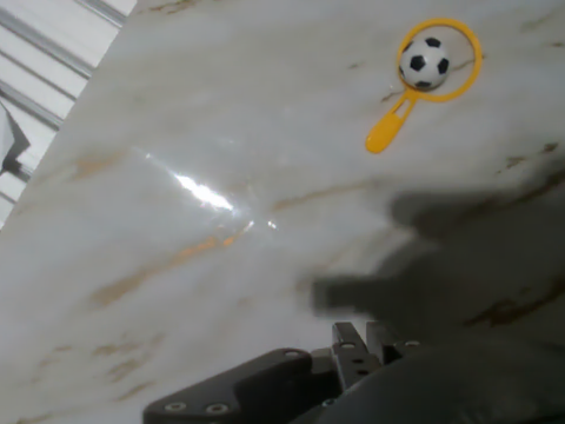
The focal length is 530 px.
How far does the surface at (424,113) lie from the point of view of this shot? Use millimeters.
Answer: 395
Locate the ball and estimate the distance from the camera (millimeters). Answer 'absent' if you can't see it.
Answer: (425,61), 363 mm
